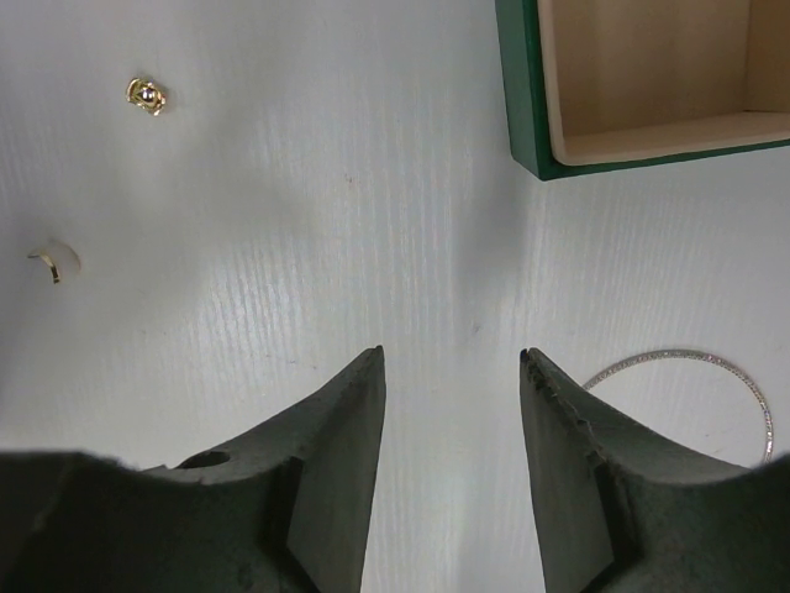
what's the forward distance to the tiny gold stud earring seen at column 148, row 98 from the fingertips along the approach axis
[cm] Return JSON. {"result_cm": 8.5}
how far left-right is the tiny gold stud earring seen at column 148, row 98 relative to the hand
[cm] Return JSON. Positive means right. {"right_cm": -10.3}
